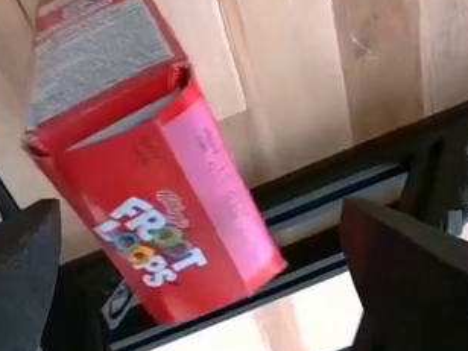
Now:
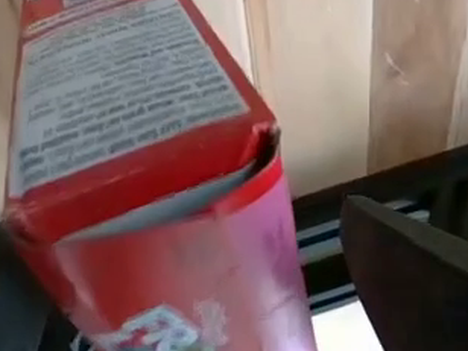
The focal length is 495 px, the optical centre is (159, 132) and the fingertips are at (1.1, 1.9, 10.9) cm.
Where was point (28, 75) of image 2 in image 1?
[36, 65]
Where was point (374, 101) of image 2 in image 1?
[348, 79]
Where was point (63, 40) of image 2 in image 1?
[61, 38]
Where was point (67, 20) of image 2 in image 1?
[65, 26]
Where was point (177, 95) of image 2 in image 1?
[132, 56]
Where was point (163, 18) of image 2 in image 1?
[130, 13]
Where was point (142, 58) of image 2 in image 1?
[112, 39]
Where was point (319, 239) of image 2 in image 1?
[310, 207]
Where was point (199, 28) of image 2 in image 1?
[152, 13]
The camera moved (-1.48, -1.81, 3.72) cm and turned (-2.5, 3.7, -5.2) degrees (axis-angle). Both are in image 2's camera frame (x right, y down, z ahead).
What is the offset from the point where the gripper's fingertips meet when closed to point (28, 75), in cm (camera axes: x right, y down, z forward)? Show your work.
Same point in image 1: (36, 65)
Lens distortion: small
Without the rotation = (36, 65) rotated by (2.5, -3.7, 5.2) degrees = (8, 29)
Disparity in y = 29 - 75 = -46 px
Pixels from centre = 29 - 132 = -103 px
Depth = (focal length · move down - pixels from centre · move ahead) / disparity = (495 · (-1.81) - (-103) · 3.72) / (-46) = (-895.95 - (-383.16)) / (-46) = -512.79 / (-46) = 11.1 cm
Right of the camera = (x - centre x) · depth / focal length = (28 - 159) · 11.1 / 495 = -2.9 cm
Down from the camera = (y - centre y) · depth / focal length = (75 - 132) · 11.1 / 495 = -1.3 cm
From the fingertips = (right, down, depth) - fingertips = (-2.9, -1.3, 11.1) - (1.1, 1.9, 10.9) = (-4.0, -3.2, 0.2) cm
Would closing now pinch that exact spot? no
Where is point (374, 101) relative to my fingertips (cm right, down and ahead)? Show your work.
Same point in image 1: (348, 79)
Lens distortion: small
Without the rotation = (348, 79) rotated by (2.5, -3.7, 5.2) degrees = (318, 74)
Disparity in x = 318 - 374 = -56 px
Pixels from centre = 318 - 159 = 159 px
Depth = (focal length · move right - pixels from centre · move ahead) / disparity = (495 · (-1.48) - 159 · 3.72) / (-56) = (-732.6 - 591.48) / (-56) = -1324.08 / (-56) = 23.6 cm
Right of the camera = (x - centre x) · depth / focal length = (374 - 159) · 23.6 / 495 = 10.3 cm
Down from the camera = (y - centre y) · depth / focal length = (101 - 132) · 23.6 / 495 = -1.5 cm
From the fingertips = (right, down, depth) - fingertips = (10.3, -1.5, 23.6) - (1.1, 1.9, 10.9) = (9.2, -3.4, 12.7) cm
Would closing now pinch that exact spot? no
